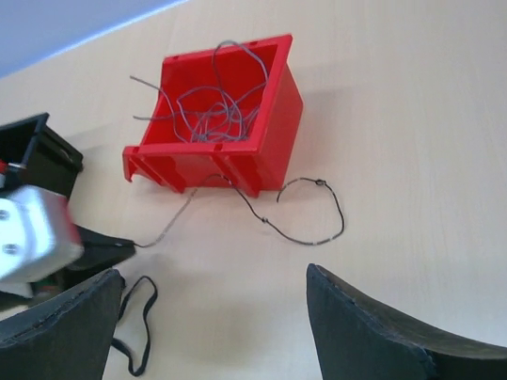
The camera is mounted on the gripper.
- nearest fingertip candidate the red bin located at (254, 162) vs the black plastic bin located at (42, 160): the red bin
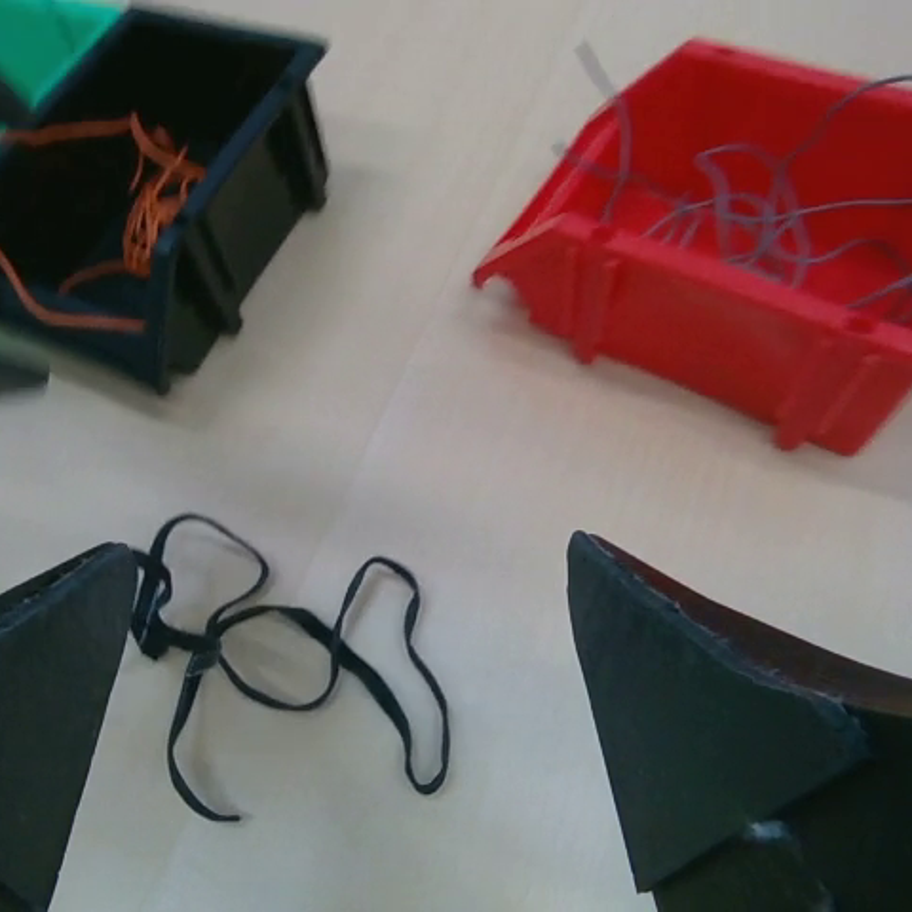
- nearest fingertip candidate the black plastic bin located at (225, 86) vs the red bin located at (816, 369): the red bin
